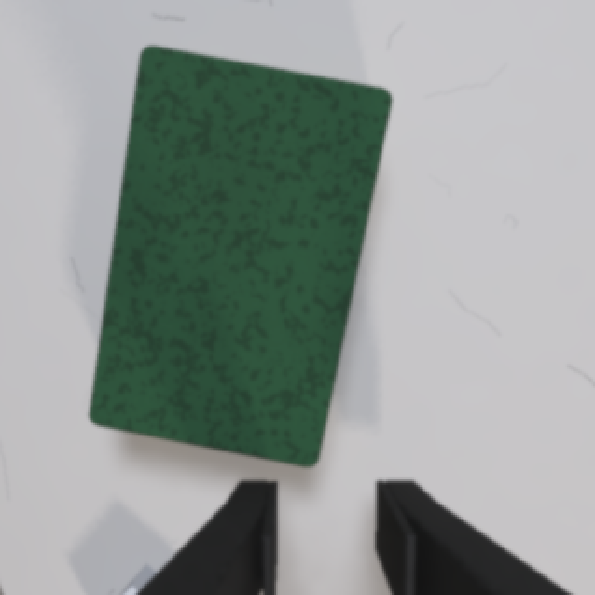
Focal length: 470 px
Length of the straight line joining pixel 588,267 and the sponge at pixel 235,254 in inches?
Approximately 4.3 inches.

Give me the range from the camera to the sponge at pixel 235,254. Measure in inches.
Approximately 5.1 inches.

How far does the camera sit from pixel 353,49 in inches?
Approximately 6.2 inches.

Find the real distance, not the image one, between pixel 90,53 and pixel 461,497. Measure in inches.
Approximately 7.2 inches.

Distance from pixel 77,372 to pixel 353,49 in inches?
Approximately 5.2 inches.

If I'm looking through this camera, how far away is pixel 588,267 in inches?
Approximately 6.0 inches.

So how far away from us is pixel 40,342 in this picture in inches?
Approximately 6.1 inches.

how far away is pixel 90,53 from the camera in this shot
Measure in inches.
Approximately 6.3 inches.

